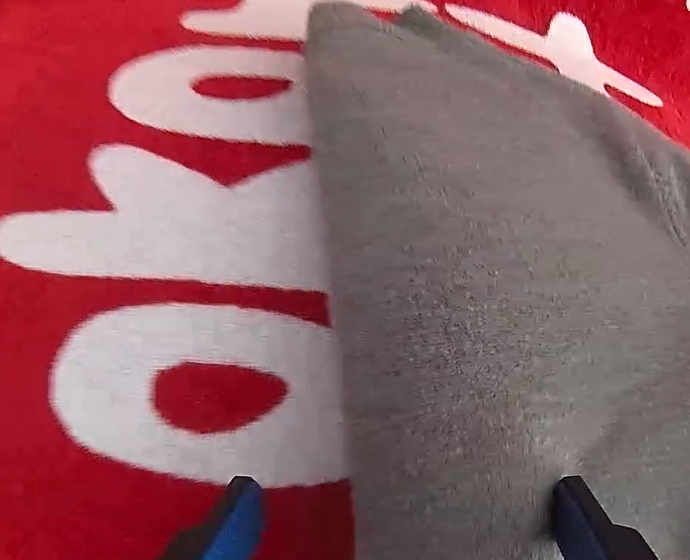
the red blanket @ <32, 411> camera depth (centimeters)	15
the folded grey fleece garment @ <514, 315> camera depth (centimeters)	13
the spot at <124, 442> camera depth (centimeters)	15
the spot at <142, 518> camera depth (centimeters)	14
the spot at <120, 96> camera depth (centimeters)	20
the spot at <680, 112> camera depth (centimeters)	31
